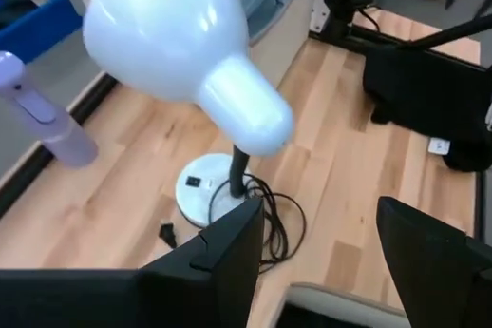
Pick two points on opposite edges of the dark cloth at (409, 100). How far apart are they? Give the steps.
True span ≈ 26.5 cm
Edge pixels: (363, 86), (484, 125)
Apparent span = sqrt((484 - 363)^2 + (125 - 86)^2) = 127 px
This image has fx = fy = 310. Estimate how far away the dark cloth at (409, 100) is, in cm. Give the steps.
Distance from the camera = focal length * true span / apparent span = 310 * 26.5 / 127 = 64.7 cm
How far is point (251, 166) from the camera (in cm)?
56.1
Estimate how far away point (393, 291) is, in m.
0.489
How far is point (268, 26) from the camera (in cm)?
43.3
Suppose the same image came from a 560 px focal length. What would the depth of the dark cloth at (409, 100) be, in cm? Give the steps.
Distance from the camera = focal length * true span / apparent span = 560 * 26.5 / 127 = 116.9 cm
